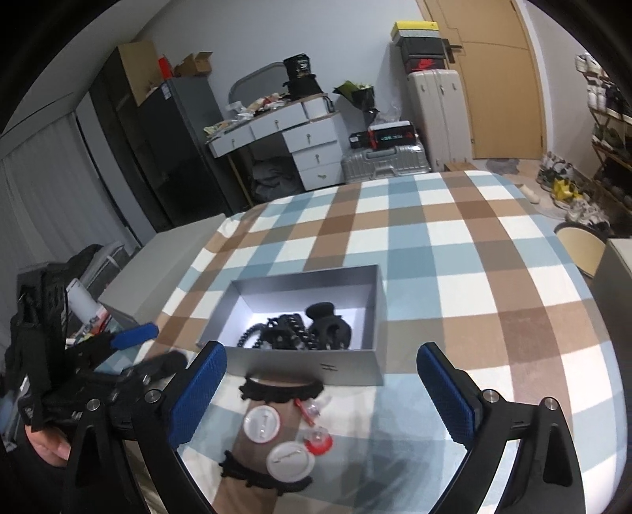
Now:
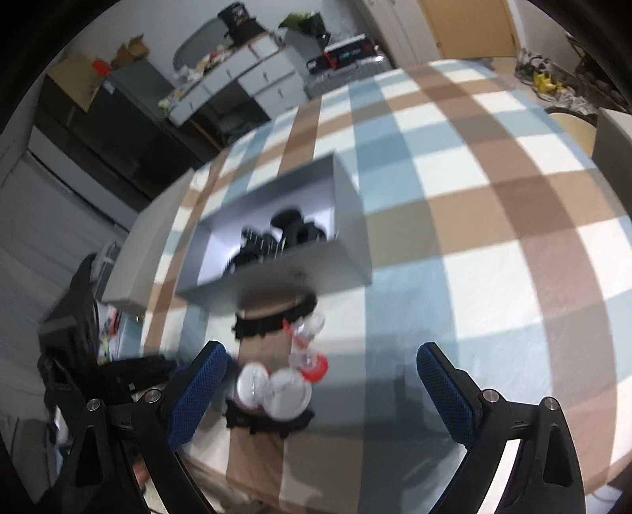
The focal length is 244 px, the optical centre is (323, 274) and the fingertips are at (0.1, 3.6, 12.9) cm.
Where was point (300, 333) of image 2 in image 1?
[309, 411]
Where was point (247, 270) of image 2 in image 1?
[280, 352]
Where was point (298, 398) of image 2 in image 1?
[300, 466]
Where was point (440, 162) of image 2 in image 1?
[460, 284]
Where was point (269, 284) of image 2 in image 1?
[296, 367]
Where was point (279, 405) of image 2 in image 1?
[281, 469]
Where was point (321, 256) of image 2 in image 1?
[352, 359]
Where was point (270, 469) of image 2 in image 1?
out of view
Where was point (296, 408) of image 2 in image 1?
[297, 474]
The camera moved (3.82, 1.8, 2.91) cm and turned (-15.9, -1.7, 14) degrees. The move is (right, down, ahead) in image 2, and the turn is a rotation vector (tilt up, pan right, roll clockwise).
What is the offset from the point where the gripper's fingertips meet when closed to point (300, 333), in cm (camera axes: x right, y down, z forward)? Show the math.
In image 1: (309, 411)
Lens distortion: too large to triangulate
Depth by eye ≈ 18.7 cm
Right of the camera = (x − centre x) × depth ÷ focal length = (300 − 323) × 18.7 ÷ 244 = -1.8 cm
Down from the camera = (y − centre y) × depth ÷ focal length = (333 − 274) × 18.7 ÷ 244 = 4.5 cm
From the fingertips = (right, down, depth) − fingertips = (-1.8, 4.5, 18.7) − (0.1, 3.6, 12.9) = (-1.9, 0.9, 5.8) cm
Between the fingers? no
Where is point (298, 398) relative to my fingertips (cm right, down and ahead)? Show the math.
In image 1: (300, 466)
Lens distortion: too large to triangulate
Depth by eye ≈ 16.3 cm
Right of the camera ≈ -1.9 cm
Down from the camera ≈ 9.1 cm
From the fingertips = (right, down, depth) − fingertips = (-1.9, 9.1, 16.3) − (0.1, 3.6, 12.9) = (-2.0, 5.5, 3.4) cm
Between the fingers? no
